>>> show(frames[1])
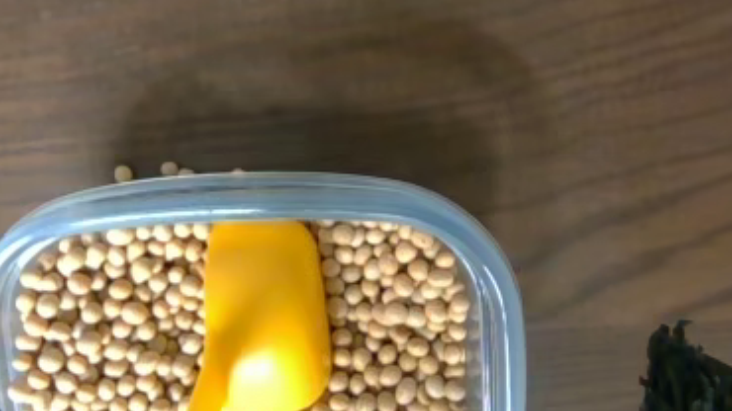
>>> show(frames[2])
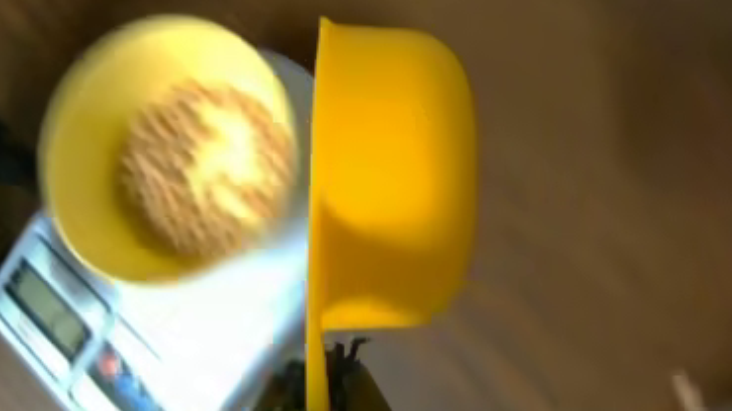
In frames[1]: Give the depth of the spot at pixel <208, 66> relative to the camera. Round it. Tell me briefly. The camera is 0.23 m from the spot at pixel <208, 66>.
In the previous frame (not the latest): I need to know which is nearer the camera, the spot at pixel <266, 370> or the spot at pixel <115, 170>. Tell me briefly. The spot at pixel <266, 370>, it seems.
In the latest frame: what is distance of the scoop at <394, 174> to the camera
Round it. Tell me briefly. Looks like 0.11 m.
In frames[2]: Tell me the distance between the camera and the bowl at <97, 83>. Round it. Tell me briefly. Approximately 0.29 m.
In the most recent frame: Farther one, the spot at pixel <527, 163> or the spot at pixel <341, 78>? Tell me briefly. The spot at pixel <527, 163> is further.
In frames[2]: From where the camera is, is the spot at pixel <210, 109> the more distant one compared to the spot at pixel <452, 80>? Yes
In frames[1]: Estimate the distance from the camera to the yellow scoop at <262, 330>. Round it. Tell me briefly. Looks like 0.18 m.
